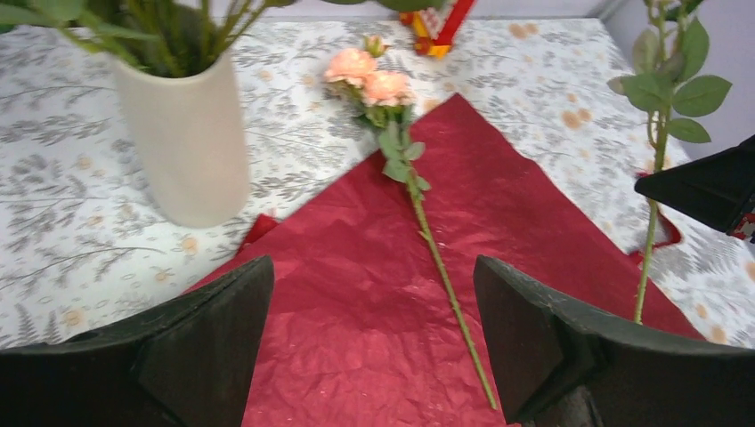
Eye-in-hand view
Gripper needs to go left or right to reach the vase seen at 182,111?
Left
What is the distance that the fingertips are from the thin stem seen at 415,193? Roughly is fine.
0.34m
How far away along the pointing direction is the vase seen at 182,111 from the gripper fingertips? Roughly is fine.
0.13m
